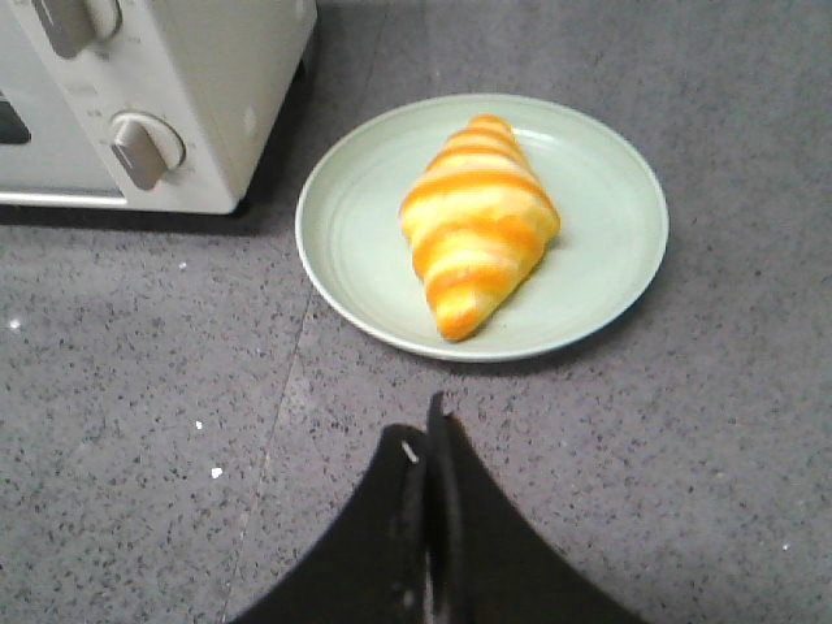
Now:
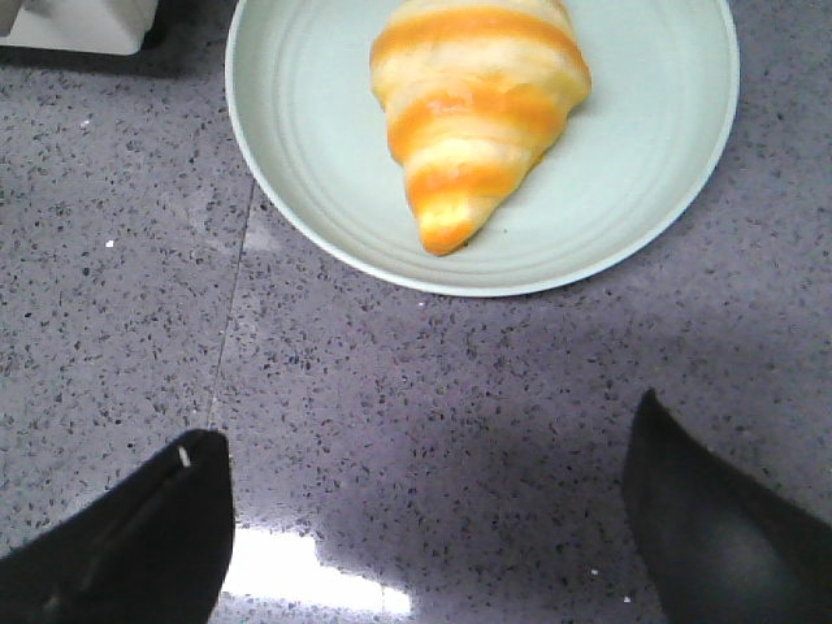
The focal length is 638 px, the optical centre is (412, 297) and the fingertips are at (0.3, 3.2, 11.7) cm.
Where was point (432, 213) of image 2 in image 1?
[446, 304]
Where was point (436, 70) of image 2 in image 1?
[446, 209]
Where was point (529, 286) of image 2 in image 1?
[526, 351]
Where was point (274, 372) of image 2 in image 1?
[319, 435]
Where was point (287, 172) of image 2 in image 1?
[337, 287]
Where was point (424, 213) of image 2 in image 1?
[440, 305]
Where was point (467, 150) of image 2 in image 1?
[471, 258]
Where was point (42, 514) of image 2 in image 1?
[110, 554]
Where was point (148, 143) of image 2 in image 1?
[230, 277]
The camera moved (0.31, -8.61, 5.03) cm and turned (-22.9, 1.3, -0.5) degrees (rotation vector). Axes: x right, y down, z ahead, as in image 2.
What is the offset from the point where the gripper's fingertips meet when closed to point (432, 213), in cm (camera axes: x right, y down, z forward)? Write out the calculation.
In image 1: (446, 304)
Lens distortion: small
Without the rotation = (446, 304) rotated by (22.9, -1.3, 0.5) degrees = (435, 36)
Parallax in y = 36 - 213 = -177 px
Pixels from centre = 36 - 297 = -261 px
Depth = (focal length * move down - pixels from centre * move ahead) / parallax = (638 * (-8.61) - (-261) * 5.03) / (-177) = (-5493.18 - (-1312.83)) / (-177) = -4180.35 / (-177) = 23.6 cm
Right of the camera = (x - centre x) * depth / focal length = (432 - 412) * 23.6 / 638 = 0.7 cm
Down from the camera = (y - centre y) * depth / focal length = (213 - 297) * 23.6 / 638 = -3.1 cm
From the fingertips = (right, down, depth) - fingertips = (0.7, -3.1, 23.6) - (0.3, 3.2, 11.7) = (0.4, -6.3, 11.9) cm
Between the fingers? no
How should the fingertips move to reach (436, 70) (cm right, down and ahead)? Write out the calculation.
In image 1: (446, 209)
Lens distortion: small
Without the rotation = (446, 209) rotated by (22.9, -1.3, 0.5) degrees = (437, -82)
Parallax in y = -82 - 70 = -152 px
Pixels from centre = -82 - 297 = -379 px
Depth = (focal length * move down - pixels from centre * move ahead) / parallax = (638 * (-8.61) - (-379) * 5.03) / (-152) = (-5493.18 - (-1906.37)) / (-152) = -3586.81 / (-152) = 23.6 cm
Right of the camera = (x - centre x) * depth / focal length = (436 - 412) * 23.6 / 638 = 0.9 cm
Down from the camera = (y - centre y) * depth / focal length = (70 - 297) * 23.6 / 638 = -8.4 cm
From the fingertips = (right, down, depth) - fingertips = (0.9, -8.4, 23.6) - (0.3, 3.2, 11.7) = (0.6, -11.6, 11.9) cm
Between the fingers? no
